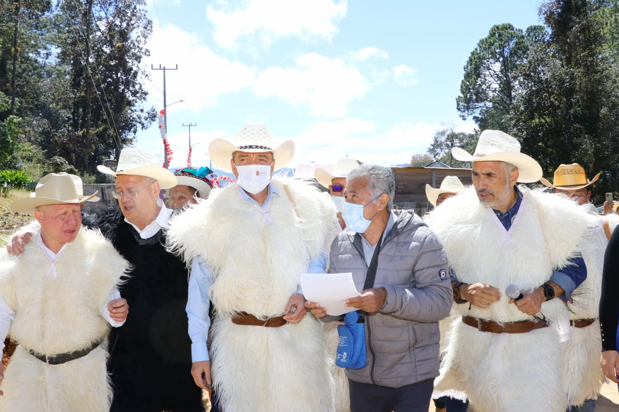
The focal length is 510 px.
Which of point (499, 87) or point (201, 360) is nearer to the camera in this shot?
point (201, 360)

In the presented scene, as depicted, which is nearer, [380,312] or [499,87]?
[380,312]

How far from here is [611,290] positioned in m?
3.03

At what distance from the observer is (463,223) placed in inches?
148

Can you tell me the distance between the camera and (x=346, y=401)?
3940 millimetres

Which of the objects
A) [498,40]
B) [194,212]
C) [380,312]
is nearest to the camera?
[380,312]

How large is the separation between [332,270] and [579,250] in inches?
69.7

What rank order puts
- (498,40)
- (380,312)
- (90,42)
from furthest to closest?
(498,40), (90,42), (380,312)

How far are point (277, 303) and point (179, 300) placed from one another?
746 millimetres

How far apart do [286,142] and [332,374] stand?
1.78 metres

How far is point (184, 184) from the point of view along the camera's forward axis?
564 cm

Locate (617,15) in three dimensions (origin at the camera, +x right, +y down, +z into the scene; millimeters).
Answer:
(18060, -11190, 30499)

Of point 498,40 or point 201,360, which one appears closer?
point 201,360

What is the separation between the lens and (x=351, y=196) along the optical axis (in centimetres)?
304

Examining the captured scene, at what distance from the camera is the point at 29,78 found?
134 feet

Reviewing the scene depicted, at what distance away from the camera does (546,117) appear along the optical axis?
2308 cm

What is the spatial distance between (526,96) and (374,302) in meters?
23.5

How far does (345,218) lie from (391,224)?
279 millimetres

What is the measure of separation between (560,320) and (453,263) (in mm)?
784

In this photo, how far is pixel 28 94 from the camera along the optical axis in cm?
3996

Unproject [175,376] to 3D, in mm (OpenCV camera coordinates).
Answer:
(-900, 1146, 3467)

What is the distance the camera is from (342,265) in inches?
124

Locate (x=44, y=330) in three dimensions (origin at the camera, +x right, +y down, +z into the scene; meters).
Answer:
(-1.71, 0.80, 3.28)
